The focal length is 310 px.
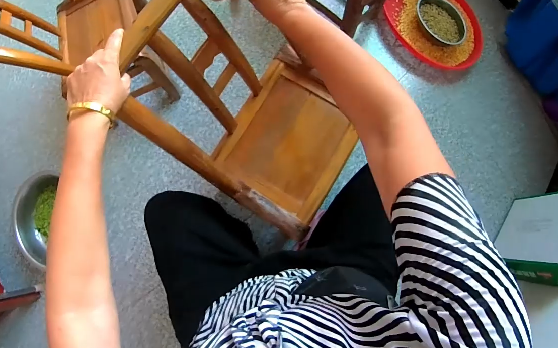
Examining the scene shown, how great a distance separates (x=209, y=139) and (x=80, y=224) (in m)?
0.703

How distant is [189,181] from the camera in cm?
91.2

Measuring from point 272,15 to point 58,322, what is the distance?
1.480ft

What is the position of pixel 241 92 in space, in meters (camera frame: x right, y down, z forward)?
(-0.117, -0.263, 0.962)

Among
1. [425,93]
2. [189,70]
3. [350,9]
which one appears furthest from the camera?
[425,93]

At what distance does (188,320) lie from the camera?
483mm

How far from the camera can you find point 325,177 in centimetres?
64.6

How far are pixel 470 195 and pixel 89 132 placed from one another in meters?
1.100

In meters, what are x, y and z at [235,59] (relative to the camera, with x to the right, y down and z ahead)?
(-0.073, -0.202, 0.516)

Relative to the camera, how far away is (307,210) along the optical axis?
0.628m

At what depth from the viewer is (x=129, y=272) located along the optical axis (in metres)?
0.865

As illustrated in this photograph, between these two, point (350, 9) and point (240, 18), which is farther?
point (240, 18)

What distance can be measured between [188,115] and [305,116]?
45.0 cm

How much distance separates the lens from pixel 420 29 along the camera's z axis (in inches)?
38.74

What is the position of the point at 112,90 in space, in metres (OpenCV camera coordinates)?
(-0.189, -0.096, 0.307)

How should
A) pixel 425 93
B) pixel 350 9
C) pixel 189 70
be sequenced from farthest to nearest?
pixel 425 93
pixel 350 9
pixel 189 70

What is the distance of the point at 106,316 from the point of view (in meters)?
0.237

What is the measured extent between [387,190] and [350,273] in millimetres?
259

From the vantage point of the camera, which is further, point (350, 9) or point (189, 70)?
point (350, 9)

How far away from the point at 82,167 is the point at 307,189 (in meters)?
0.450

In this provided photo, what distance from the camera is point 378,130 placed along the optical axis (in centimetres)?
30.2

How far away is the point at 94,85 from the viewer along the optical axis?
0.964 feet
